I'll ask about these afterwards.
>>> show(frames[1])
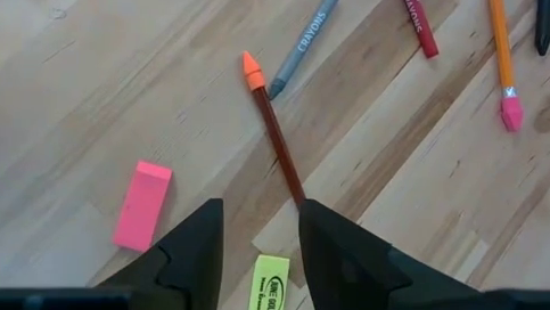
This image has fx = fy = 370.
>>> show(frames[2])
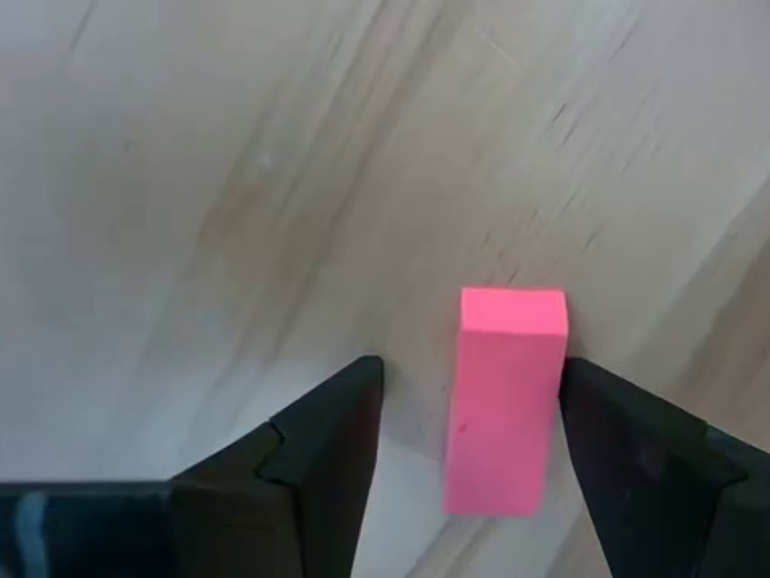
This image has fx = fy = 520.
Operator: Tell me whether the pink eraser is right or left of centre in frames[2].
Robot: Right
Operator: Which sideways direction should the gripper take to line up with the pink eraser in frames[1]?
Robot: Left
